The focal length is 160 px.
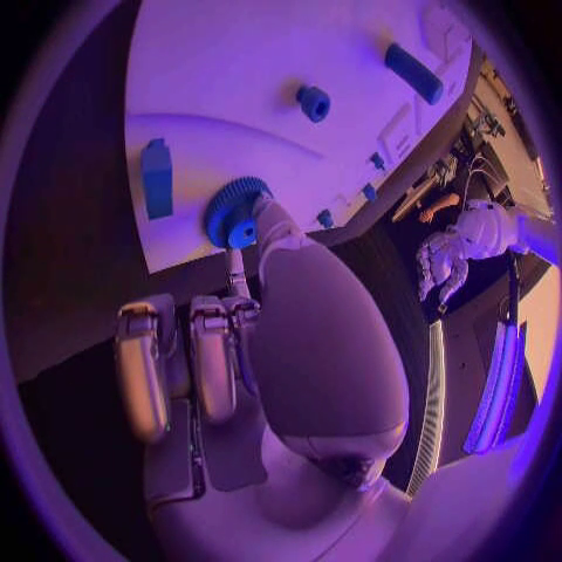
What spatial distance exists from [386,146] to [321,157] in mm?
115

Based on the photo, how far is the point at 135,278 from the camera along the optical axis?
11.3cm

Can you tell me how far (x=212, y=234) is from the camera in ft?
0.379

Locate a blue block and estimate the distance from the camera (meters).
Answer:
(155,177), 0.044 meters

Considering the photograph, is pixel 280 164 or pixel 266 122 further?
pixel 280 164

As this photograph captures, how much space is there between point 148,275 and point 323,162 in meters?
0.194

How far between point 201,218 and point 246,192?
39mm

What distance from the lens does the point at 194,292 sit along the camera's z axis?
0.697 feet

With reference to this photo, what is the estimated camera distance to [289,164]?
0.381ft

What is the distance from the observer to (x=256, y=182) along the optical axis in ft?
0.356

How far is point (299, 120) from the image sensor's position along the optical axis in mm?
75

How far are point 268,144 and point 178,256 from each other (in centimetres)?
10.8

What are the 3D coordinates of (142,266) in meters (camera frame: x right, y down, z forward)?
(-0.120, -0.010, 0.110)

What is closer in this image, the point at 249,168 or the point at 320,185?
the point at 249,168

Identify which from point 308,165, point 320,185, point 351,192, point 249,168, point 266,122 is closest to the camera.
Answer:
point 266,122

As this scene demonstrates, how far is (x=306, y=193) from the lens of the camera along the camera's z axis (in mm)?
167

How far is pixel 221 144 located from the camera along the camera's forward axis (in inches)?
2.87

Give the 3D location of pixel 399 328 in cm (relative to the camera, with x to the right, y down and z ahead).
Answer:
(114.2, 36.0, 117.4)
